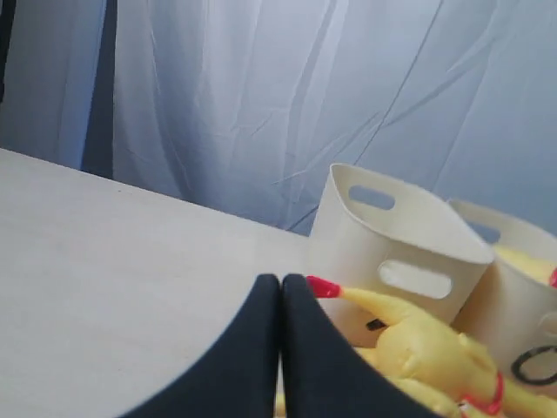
Input: What's the difference between how far the point at (457, 244) is and how far the point at (204, 329) is from the camera? Round it. Tell me briefly.
Output: Around 0.11 m deeper.
Input: Based on this photo, what's the distance between the point at (457, 244) and the point at (455, 385)? Round it. Answer in a sentence.
Output: It comes to 0.20 m.
Input: What's the distance to the point at (553, 239) from the camera position? Round it. Tell me briefly.
Output: About 0.64 m from the camera.
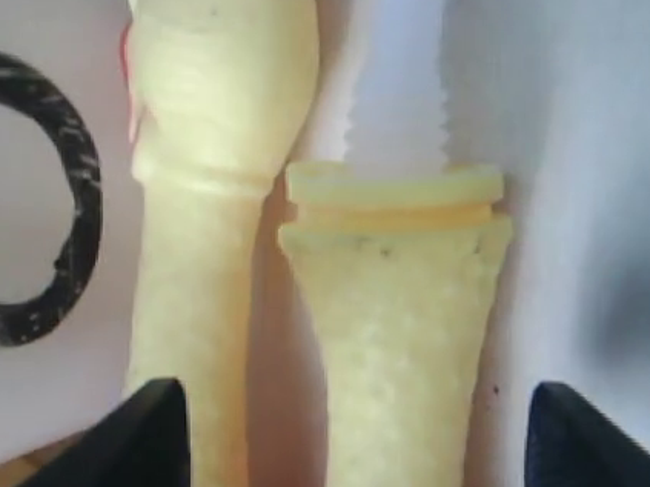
Input: What's the difference between how far the point at (20, 185) is and how far the point at (520, 374) is from the camera? Round it. Tell me briefly.
Output: Around 0.03 m deeper.
Input: Based on this photo, what's the distance between the point at (134, 66) and the point at (520, 374)? Round it. Answer in a sentence.
Output: It comes to 0.10 m.
Input: What's the distance to the point at (134, 66) from the camera position? Round it. Tell me briefly.
Output: About 0.16 m from the camera.
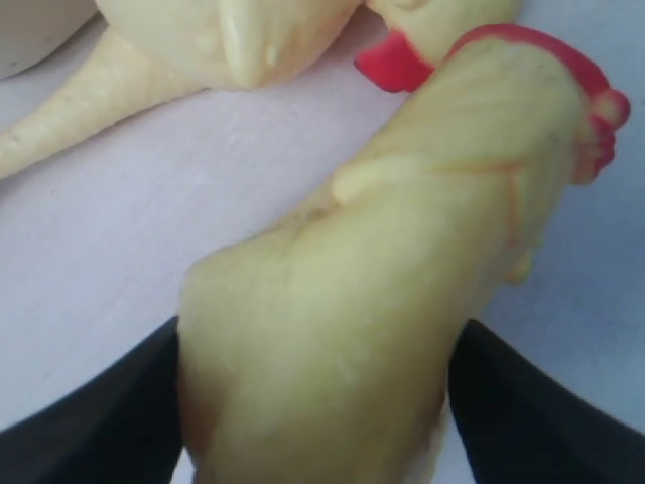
Input: What's the difference between how far the point at (304, 33) is and how far the point at (255, 257) is from the camera? Round it. Tell me briefly.
Output: Around 0.04 m deeper.
Input: Based on this photo, what's the distance between the point at (492, 235) and the point at (610, 431)? Round it. Answer in a sentence.
Output: It comes to 0.04 m.
Input: What's the distance to the point at (610, 431) from the camera position? Round it. Tell me briefly.
Output: About 0.07 m from the camera.
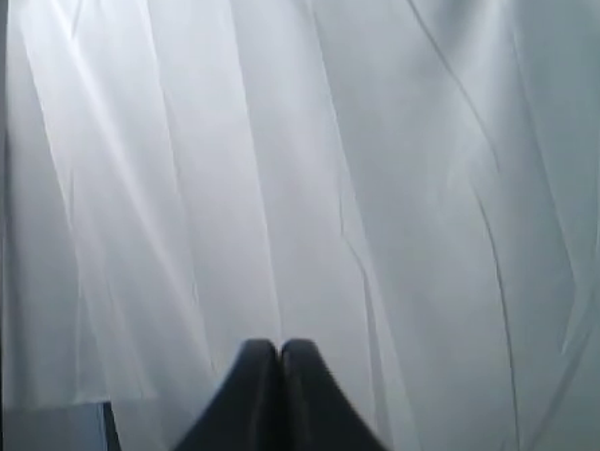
Input: Based on this photo, what's the distance between the point at (504, 277) and the point at (302, 142)? Round it. Answer in a sentence.
Output: It comes to 0.31 m.
Input: What's the distance to the point at (504, 277) from the camera position? Round it. Tell me briefly.
Output: About 0.85 m from the camera.
